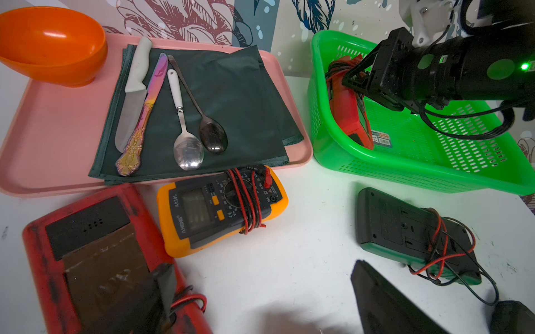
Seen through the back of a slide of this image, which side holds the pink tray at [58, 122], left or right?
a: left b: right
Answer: b
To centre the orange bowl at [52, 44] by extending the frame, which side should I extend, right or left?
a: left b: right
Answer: a
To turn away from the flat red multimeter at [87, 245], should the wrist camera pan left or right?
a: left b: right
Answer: b
